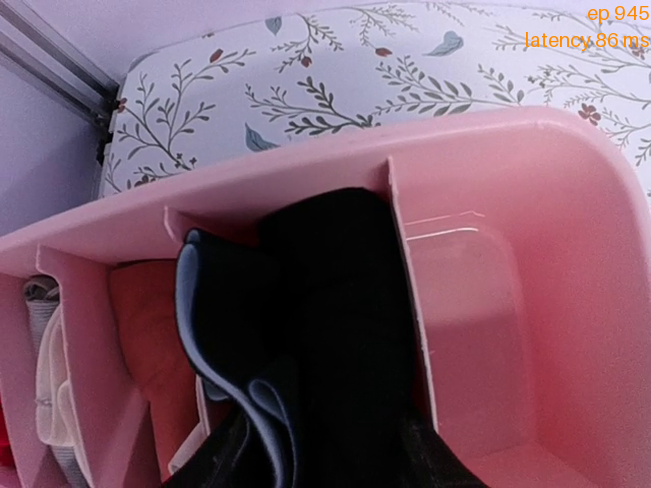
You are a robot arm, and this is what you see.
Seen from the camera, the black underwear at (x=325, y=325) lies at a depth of 0.08 m.
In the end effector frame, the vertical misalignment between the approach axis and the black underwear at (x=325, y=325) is 0.03 m up.
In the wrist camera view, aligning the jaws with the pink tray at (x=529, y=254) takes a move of 0.09 m to the right and 0.03 m up.
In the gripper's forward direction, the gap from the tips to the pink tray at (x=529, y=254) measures 0.05 m.
